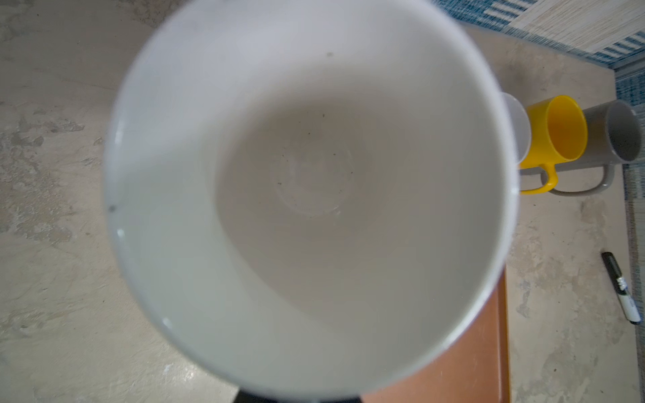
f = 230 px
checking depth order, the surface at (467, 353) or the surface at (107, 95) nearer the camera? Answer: surface at (107, 95)
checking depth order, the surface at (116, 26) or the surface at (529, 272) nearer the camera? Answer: surface at (116, 26)
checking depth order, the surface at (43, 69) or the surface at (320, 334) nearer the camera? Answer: surface at (320, 334)
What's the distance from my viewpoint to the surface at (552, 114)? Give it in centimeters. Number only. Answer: 31.9
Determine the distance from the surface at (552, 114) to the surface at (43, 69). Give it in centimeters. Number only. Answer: 62.7
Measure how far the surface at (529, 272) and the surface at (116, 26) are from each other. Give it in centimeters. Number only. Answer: 68.5
